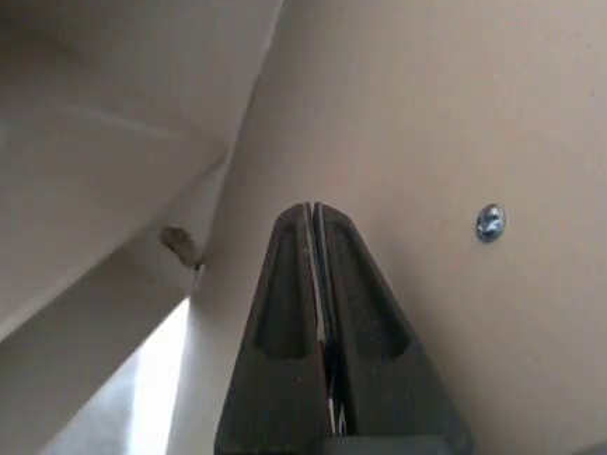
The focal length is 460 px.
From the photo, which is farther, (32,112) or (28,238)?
(32,112)

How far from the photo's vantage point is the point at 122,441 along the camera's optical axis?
619 mm

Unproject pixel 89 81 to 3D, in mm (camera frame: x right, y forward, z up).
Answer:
(-226, 467, 153)

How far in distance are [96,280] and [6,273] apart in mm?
331

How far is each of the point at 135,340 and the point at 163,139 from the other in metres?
0.290

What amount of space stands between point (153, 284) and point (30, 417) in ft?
0.763

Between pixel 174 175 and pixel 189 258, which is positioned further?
pixel 189 258

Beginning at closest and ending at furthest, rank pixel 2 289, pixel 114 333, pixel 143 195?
pixel 2 289, pixel 143 195, pixel 114 333

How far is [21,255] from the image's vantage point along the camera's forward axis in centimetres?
31.6

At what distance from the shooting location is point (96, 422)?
616mm

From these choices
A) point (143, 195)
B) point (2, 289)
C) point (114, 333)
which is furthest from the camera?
point (114, 333)

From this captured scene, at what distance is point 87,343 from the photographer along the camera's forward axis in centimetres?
56.3

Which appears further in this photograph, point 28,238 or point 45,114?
point 45,114

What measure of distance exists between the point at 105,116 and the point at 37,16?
16.0cm

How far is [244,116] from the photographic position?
1.447 feet

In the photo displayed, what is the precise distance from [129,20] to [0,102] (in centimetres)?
14.5

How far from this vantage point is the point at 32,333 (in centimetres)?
53.9

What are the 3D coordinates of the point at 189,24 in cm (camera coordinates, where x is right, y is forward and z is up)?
(-10.6, 41.7, 18.7)

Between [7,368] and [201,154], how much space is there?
0.341 meters

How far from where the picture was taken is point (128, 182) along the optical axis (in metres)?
0.399

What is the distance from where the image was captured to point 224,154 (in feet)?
1.567

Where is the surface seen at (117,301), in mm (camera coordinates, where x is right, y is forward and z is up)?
(-261, 617, -104)

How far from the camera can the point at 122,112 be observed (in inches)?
17.94
